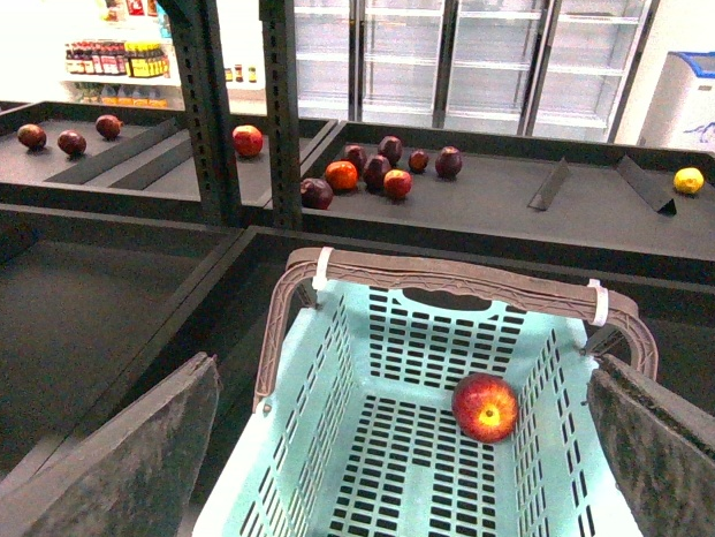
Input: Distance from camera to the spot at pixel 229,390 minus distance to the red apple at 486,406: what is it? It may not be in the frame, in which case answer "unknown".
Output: 9.3 cm more distance.
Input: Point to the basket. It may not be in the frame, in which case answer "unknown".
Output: 336,449
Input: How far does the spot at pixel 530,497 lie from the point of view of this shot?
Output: Estimated at 45.8 cm.
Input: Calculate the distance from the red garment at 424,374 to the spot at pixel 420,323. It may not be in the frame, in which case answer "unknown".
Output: unknown
